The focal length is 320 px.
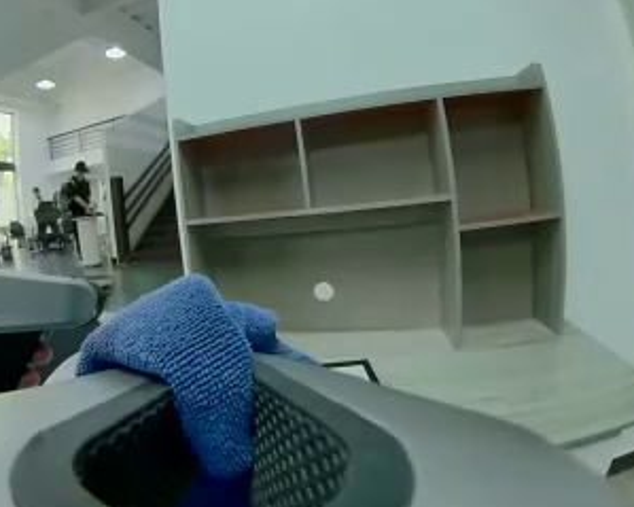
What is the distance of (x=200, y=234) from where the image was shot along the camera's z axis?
82.3cm

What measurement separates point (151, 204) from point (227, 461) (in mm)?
4514

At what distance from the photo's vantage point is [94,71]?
3172 millimetres

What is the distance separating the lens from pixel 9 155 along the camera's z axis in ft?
9.85

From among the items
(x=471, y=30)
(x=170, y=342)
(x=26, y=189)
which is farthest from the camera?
(x=26, y=189)

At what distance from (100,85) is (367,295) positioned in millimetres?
4468

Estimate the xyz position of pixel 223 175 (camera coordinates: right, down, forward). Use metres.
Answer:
(-0.253, -0.214, 0.835)

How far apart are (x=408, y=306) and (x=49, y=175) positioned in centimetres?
499.6

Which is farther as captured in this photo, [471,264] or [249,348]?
[471,264]

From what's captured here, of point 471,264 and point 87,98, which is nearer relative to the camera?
point 471,264

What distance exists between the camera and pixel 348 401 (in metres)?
0.08

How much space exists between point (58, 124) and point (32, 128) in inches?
16.12

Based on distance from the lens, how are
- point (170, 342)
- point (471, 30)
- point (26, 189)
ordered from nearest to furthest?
point (170, 342) → point (471, 30) → point (26, 189)

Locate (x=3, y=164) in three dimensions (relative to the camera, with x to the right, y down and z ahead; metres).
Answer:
(-4.314, -1.079, 2.941)

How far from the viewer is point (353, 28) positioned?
28.81 inches

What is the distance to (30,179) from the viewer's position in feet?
10.55

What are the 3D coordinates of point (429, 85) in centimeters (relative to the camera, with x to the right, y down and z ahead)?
(29.8, -39.7, 73.7)

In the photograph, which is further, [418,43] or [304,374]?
[418,43]

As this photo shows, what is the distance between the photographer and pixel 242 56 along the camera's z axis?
758 millimetres

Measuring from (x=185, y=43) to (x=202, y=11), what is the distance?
0.11m

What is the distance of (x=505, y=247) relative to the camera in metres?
0.81

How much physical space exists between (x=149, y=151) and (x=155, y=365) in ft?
15.87

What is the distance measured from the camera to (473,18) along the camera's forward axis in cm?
71.1
